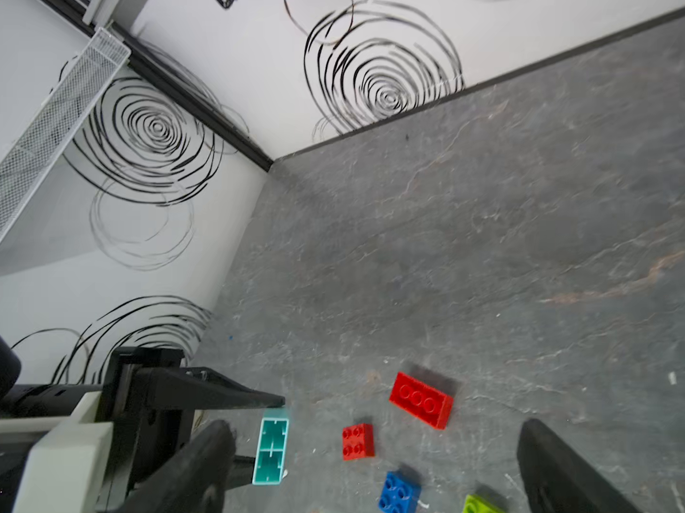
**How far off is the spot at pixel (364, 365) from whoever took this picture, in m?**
0.431 metres.

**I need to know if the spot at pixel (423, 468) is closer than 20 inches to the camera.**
Yes

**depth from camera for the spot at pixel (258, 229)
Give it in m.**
Looks like 0.778 metres.

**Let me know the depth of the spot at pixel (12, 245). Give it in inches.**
Approximately 24.0 inches.

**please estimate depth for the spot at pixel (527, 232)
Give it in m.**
Maybe 0.351 metres.

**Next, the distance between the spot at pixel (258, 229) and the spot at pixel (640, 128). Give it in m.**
roughly 0.699 metres

